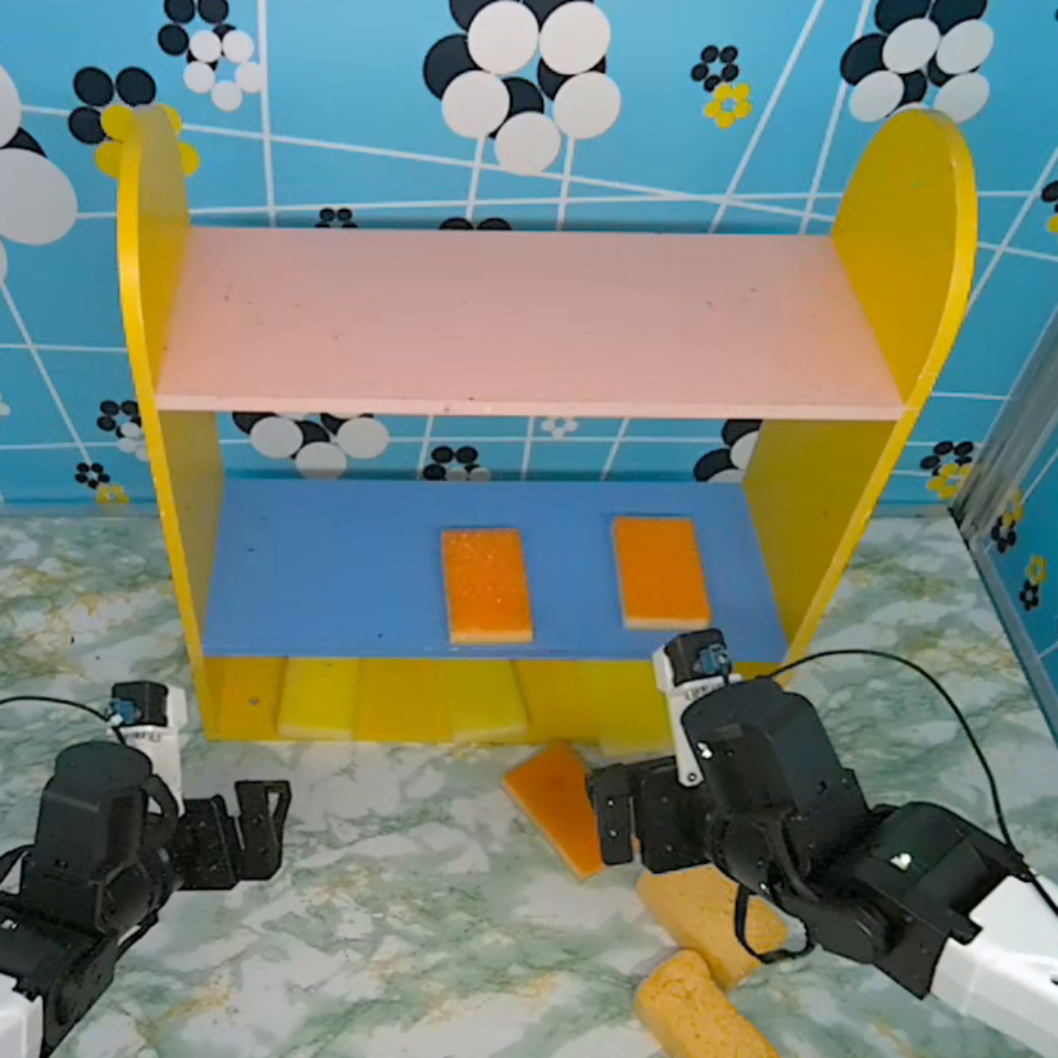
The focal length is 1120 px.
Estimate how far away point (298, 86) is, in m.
0.926
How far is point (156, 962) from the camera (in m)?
0.920
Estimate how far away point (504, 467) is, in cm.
124.8
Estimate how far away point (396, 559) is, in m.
0.990
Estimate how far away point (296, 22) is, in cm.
88.4
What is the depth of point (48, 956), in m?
0.605
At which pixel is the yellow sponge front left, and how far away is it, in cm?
(319, 698), 105.4 cm
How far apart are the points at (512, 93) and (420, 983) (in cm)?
73.1
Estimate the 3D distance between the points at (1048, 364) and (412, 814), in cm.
75.3
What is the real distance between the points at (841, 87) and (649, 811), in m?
0.628
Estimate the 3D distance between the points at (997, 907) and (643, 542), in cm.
51.7
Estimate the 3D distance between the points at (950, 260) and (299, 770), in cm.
65.2
